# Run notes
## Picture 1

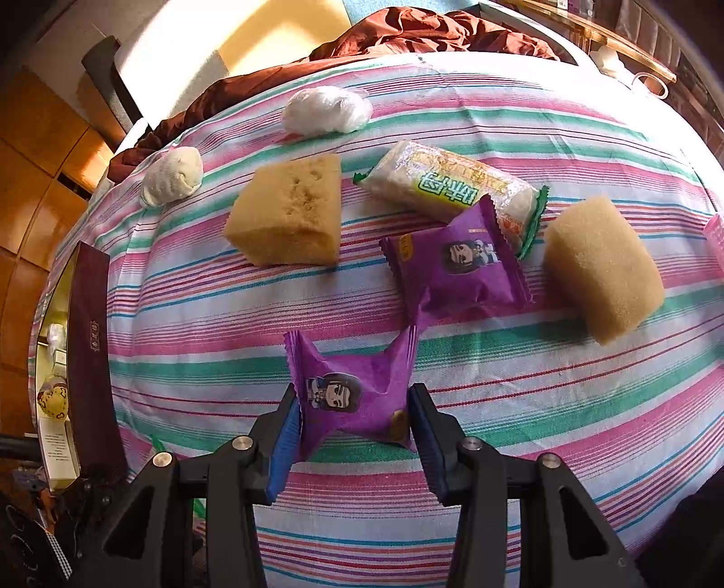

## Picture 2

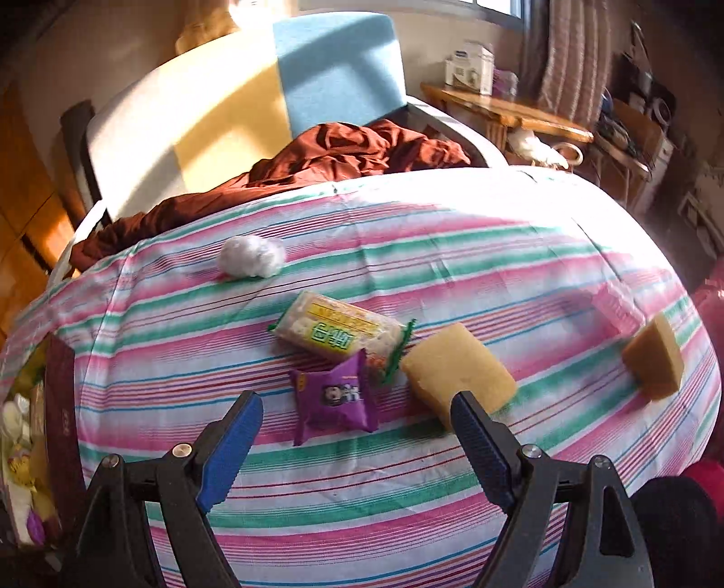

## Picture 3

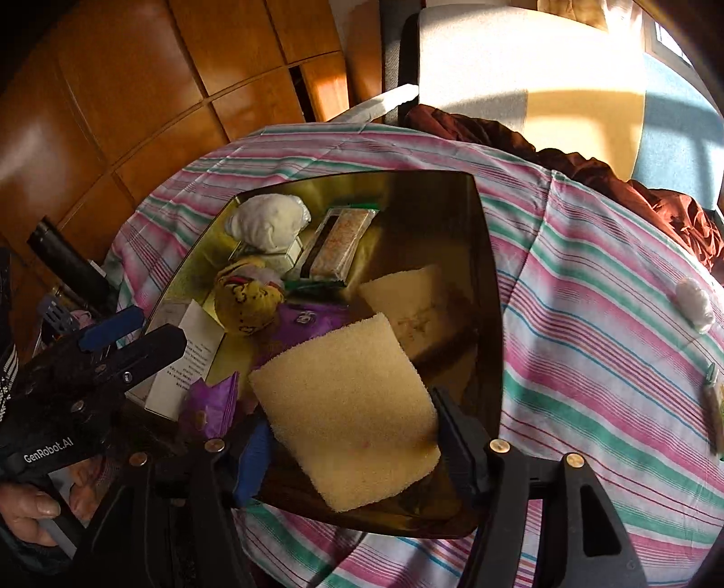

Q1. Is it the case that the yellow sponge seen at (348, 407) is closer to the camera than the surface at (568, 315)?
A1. yes

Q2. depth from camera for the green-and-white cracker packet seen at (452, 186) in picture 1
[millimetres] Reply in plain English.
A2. The green-and-white cracker packet seen at (452, 186) in picture 1 lies at roughly 131 millimetres from the camera.

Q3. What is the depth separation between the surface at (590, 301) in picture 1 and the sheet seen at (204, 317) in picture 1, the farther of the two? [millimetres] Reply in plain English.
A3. How much farther the sheet seen at (204, 317) in picture 1 is than the surface at (590, 301) in picture 1 from the camera: 76 millimetres.

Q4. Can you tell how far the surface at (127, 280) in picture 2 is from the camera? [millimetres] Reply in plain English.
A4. Along the camera's viewing axis, the surface at (127, 280) in picture 2 is 306 millimetres out.

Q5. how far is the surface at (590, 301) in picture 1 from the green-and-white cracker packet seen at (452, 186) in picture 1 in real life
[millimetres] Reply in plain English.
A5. The real-world distance between the green-and-white cracker packet seen at (452, 186) in picture 1 and the surface at (590, 301) in picture 1 is approximately 92 millimetres.

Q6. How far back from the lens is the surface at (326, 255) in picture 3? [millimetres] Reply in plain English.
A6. The surface at (326, 255) in picture 3 has a depth from the camera of 240 millimetres.

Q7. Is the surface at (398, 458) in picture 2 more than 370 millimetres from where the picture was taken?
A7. no

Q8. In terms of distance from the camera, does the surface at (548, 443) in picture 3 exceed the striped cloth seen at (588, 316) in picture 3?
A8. no

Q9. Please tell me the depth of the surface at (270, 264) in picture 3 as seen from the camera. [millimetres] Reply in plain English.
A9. The z-distance from the camera to the surface at (270, 264) in picture 3 is 245 millimetres.

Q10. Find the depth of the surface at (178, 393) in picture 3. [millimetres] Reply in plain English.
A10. Relative to the camera, the surface at (178, 393) in picture 3 sits at a depth of 183 millimetres.

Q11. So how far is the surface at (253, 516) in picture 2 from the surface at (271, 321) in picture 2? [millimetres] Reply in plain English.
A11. The real-world distance between the surface at (253, 516) in picture 2 and the surface at (271, 321) in picture 2 is approximately 166 millimetres.

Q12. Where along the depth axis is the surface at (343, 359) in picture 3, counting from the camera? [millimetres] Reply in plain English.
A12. Looking through the camera, the surface at (343, 359) in picture 3 is about 94 millimetres away.

